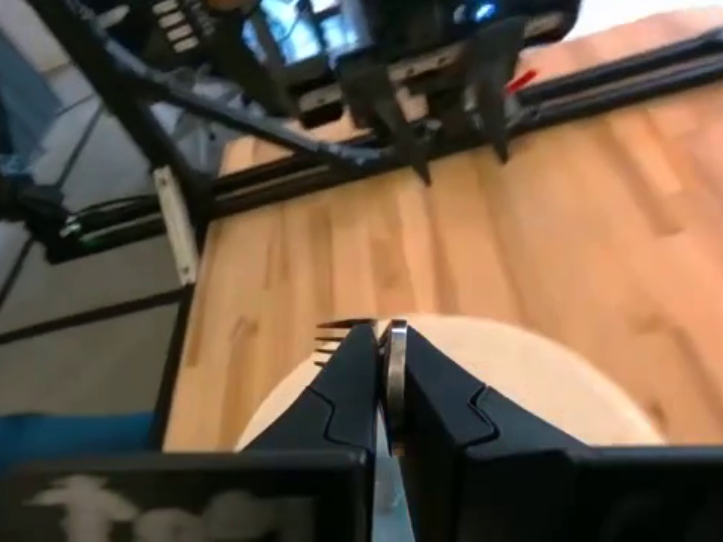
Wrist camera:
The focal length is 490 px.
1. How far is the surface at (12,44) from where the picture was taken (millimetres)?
2933 mm
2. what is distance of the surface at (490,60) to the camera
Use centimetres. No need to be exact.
29 cm
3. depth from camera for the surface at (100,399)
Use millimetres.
1559 mm
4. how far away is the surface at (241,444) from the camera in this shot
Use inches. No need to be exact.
18 in
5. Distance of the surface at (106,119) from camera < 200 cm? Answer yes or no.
no
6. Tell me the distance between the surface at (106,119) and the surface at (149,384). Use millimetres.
2017 mm
